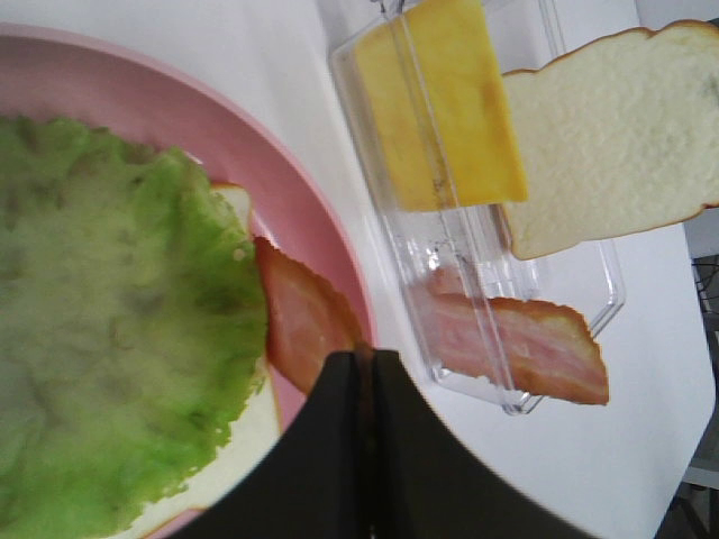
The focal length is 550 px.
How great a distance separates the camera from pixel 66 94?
15.8 cm

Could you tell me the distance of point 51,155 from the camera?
0.488 ft

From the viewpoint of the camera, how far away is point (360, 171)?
10.44 inches

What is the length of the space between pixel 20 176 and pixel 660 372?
1.702ft

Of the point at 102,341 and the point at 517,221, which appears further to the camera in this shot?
the point at 517,221

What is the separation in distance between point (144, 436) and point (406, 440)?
0.338ft

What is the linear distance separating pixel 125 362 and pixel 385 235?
0.487 ft

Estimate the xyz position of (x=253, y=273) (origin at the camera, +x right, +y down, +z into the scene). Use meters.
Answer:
(-0.034, 0.009, 0.180)

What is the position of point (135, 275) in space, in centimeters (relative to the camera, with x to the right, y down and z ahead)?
(-6.3, 0.9, 15.8)

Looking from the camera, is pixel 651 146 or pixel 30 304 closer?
pixel 30 304

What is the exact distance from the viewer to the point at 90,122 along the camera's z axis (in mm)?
165

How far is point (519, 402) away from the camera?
9.71 inches

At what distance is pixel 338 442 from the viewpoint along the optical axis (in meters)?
0.082

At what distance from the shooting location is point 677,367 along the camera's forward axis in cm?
52.9

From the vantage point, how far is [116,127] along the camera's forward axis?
0.558 feet

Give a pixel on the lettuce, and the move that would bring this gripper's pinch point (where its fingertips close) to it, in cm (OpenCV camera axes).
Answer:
(102,326), offset (-6.8, -1.0, 3.0)

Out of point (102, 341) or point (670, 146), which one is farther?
point (670, 146)

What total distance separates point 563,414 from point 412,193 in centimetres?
22.2
